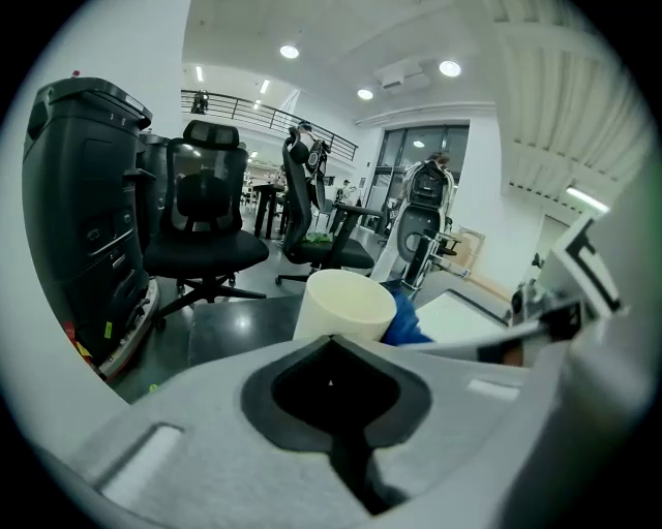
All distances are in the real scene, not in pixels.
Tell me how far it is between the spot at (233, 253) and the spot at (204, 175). 60.2 centimetres
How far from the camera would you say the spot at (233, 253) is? 56.2 centimetres
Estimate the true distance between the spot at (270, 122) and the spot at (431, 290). 609.2 centimetres
